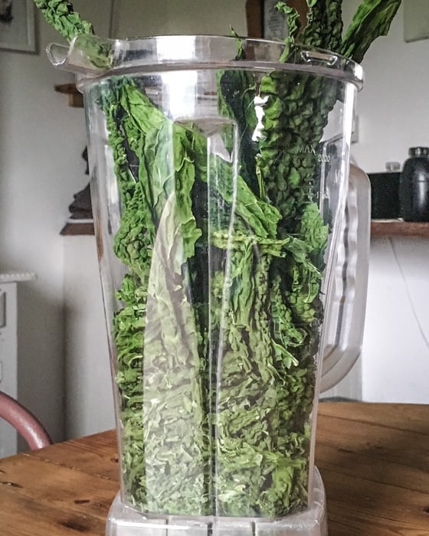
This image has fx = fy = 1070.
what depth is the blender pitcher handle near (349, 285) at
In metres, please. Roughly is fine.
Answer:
0.61 metres.
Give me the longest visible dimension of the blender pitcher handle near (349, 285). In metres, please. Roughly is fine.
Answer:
0.12 metres.
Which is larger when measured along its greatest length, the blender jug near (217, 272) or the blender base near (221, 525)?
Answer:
The blender jug.
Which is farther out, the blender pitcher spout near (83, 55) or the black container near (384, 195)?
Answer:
The black container.
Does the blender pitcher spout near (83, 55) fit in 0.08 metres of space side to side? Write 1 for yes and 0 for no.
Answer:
1
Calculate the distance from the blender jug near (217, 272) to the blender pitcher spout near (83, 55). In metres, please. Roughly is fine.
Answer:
0.12 metres.
